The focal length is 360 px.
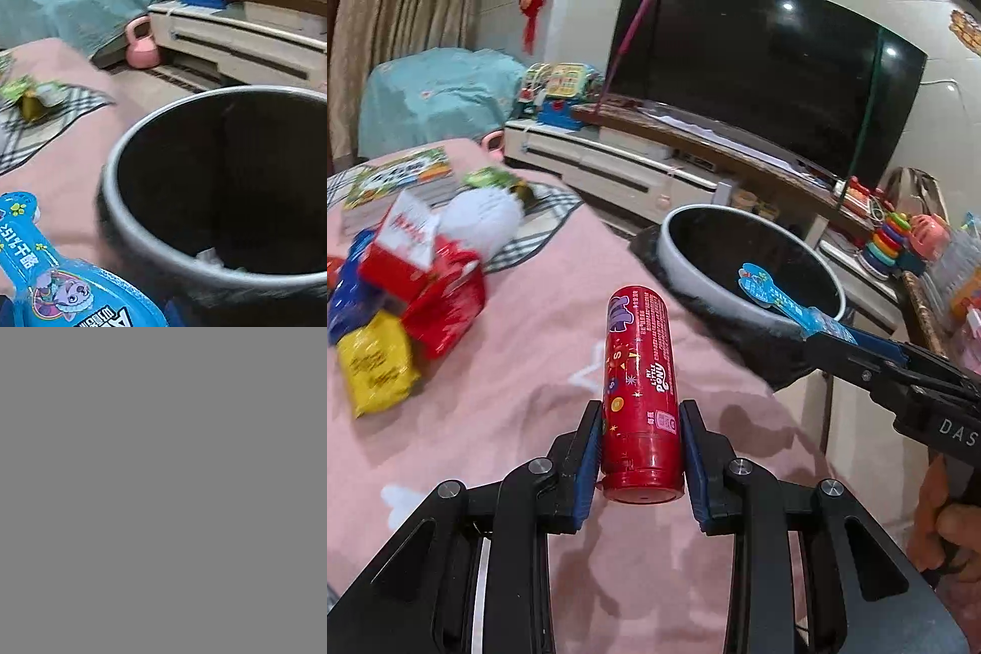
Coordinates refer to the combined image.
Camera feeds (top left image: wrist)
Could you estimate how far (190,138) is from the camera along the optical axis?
1.002 ft

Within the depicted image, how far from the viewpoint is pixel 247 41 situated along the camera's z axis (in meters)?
1.208

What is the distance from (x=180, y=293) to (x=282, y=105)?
197 millimetres

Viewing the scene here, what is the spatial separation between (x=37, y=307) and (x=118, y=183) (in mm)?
127

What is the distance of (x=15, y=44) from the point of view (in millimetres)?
1938

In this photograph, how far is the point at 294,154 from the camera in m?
0.301

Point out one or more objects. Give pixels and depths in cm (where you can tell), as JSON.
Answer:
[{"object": "flat blue bottle-shaped packet", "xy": [79, 307], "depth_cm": 10.1}, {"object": "bin", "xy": [262, 270]}]

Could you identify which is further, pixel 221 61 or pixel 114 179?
pixel 221 61

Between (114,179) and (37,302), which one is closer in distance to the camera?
(37,302)

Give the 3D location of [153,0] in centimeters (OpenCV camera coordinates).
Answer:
(-1.4, -81.3, 169.1)

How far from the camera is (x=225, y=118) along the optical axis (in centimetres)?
31.0

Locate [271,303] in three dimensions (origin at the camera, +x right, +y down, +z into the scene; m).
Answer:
(0.047, 0.056, 0.139)

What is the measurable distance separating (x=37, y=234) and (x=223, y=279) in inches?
3.13

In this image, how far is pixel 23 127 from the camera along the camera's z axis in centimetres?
37.5

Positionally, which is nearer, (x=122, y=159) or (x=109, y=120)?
(x=122, y=159)

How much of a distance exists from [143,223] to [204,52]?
1.322 m

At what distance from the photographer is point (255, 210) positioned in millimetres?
331

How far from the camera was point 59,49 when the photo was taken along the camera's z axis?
24.87 inches
